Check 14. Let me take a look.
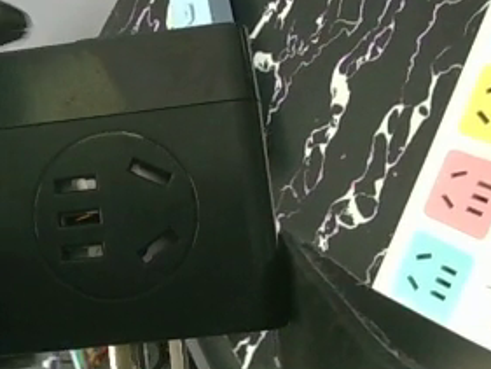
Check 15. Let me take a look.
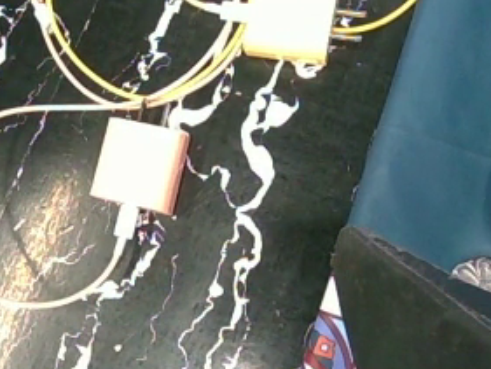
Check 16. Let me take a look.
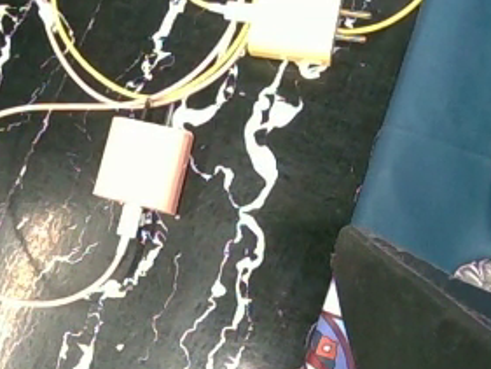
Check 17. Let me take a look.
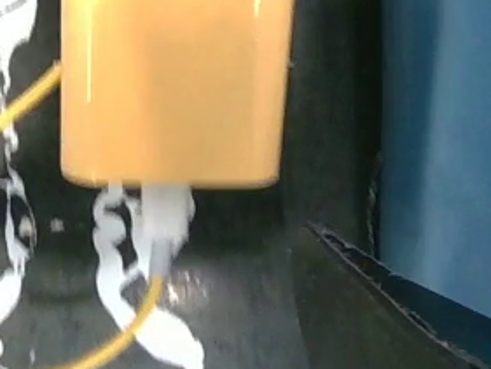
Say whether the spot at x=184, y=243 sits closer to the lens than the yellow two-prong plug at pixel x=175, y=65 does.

No.

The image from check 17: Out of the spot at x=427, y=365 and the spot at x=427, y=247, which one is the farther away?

The spot at x=427, y=247.

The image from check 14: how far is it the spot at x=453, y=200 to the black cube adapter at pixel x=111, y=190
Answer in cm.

24 cm.

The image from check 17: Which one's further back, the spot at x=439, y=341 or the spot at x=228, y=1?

The spot at x=228, y=1.

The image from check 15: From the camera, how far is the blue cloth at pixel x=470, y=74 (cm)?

35 cm.

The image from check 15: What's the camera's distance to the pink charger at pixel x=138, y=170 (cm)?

34 cm.

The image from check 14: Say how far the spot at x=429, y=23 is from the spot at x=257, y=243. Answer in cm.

31 cm.

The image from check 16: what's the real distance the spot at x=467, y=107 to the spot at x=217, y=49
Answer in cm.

13 cm.

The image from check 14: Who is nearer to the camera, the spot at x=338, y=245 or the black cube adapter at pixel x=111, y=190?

The black cube adapter at pixel x=111, y=190.

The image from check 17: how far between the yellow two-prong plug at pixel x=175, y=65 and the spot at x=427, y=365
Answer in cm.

6 cm.

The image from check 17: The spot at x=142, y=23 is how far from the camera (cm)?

11 cm.

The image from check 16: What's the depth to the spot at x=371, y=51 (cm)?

37 cm.

